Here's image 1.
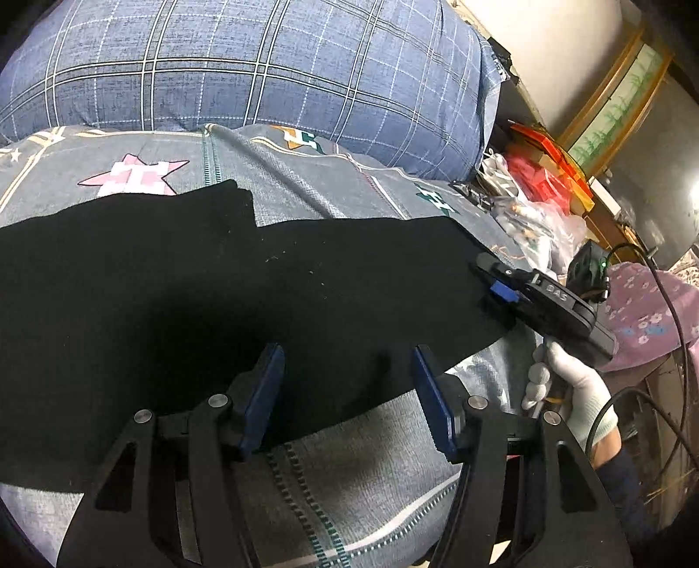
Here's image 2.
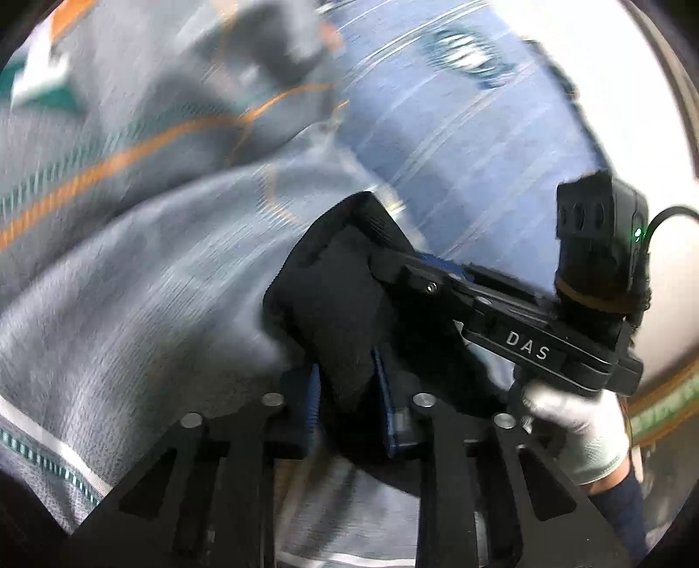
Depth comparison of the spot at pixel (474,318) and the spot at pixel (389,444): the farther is the spot at pixel (474,318).
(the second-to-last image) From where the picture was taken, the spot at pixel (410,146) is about 515 mm away.
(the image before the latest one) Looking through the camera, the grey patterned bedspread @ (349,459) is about 124 mm away.
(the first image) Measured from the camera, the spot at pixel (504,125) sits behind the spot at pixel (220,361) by 543 mm.
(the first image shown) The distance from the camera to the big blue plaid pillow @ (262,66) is 272 mm.
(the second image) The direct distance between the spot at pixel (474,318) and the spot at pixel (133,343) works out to 160 mm.
